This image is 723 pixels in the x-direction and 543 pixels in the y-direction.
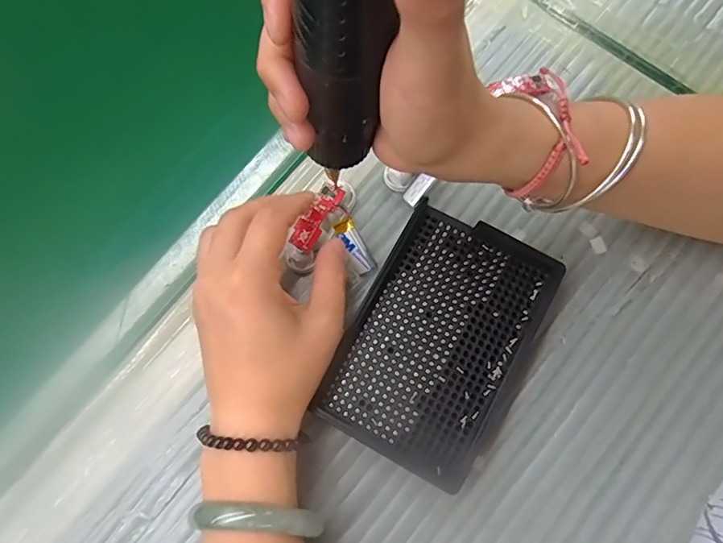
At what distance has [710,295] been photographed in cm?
30.0

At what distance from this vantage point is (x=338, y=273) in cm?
27.1

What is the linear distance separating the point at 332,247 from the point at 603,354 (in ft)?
0.557

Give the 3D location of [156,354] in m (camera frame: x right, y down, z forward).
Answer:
(-0.124, 0.050, 0.302)

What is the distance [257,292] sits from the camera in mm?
235

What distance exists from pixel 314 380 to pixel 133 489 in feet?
0.428

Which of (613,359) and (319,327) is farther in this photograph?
(613,359)

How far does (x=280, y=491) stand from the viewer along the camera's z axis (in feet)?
0.754

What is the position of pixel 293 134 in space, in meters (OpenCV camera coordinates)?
(-0.028, -0.056, 0.205)

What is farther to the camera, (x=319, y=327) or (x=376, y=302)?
(x=376, y=302)

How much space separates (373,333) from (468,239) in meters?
0.079

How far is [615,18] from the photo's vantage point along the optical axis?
346mm

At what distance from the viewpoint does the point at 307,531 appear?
0.766 ft

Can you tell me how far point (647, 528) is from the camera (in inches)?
10.27

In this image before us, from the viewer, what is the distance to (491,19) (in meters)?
0.351

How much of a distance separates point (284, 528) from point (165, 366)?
0.126 m

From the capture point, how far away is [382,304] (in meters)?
0.289

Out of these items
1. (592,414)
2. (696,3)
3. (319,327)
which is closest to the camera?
(319,327)

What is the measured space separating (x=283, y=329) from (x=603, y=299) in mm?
193

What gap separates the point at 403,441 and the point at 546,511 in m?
0.086

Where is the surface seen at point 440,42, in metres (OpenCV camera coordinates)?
(0.023, -0.066, 0.145)

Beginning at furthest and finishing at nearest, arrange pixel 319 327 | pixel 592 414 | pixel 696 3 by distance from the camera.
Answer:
pixel 696 3, pixel 592 414, pixel 319 327

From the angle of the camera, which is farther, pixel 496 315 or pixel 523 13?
pixel 523 13
